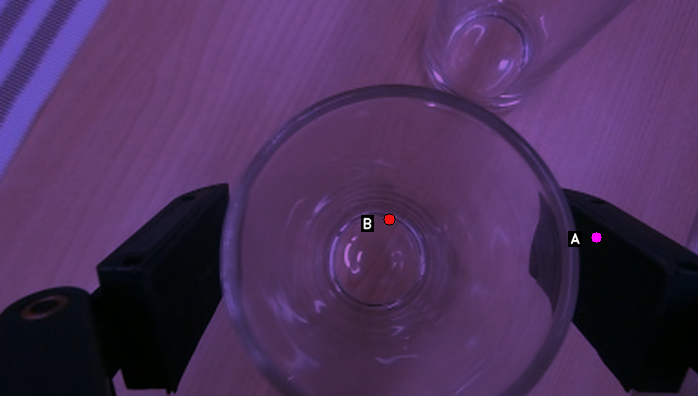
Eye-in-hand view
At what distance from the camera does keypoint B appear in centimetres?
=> Close to 17.4 centimeters.
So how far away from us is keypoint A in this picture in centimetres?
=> The depth is 8.1 centimeters.
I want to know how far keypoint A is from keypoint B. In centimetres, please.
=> Roughly 9.9 centimeters in a straight line.
